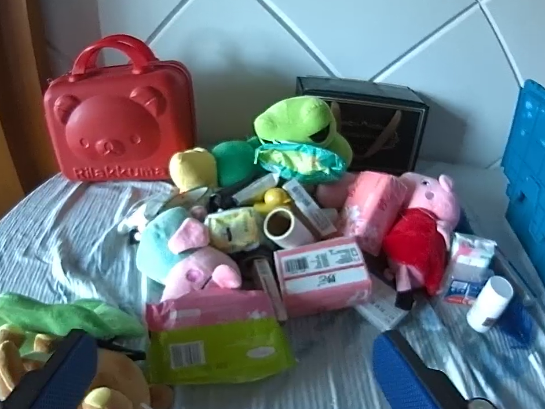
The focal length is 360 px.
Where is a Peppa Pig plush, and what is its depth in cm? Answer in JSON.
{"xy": [414, 246], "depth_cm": 45.5}
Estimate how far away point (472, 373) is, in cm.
36.8
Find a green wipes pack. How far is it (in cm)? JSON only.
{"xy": [215, 335], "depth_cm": 38.6}
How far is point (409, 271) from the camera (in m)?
0.46
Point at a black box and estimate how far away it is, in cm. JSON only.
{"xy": [382, 118], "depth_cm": 66.8}
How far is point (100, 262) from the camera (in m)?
0.55
